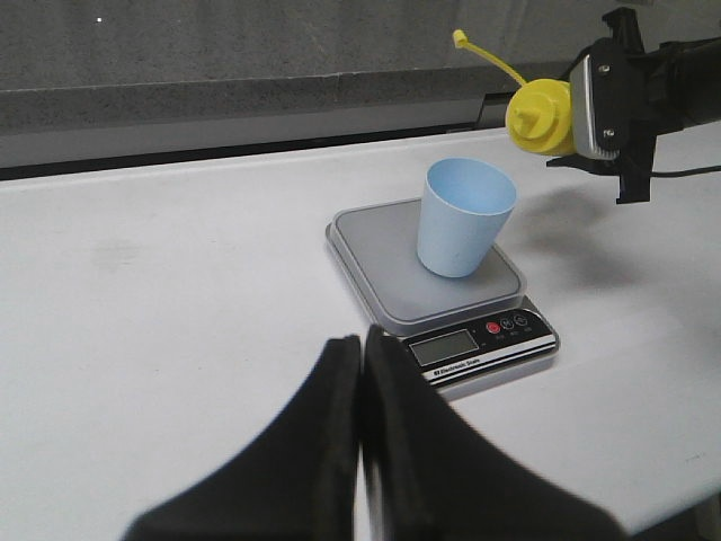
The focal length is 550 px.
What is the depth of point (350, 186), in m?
0.62
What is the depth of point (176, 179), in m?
0.59
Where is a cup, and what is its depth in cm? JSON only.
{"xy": [469, 196], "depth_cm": 47.9}
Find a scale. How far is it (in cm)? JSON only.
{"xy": [474, 333], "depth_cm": 45.7}
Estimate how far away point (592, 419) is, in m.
0.43
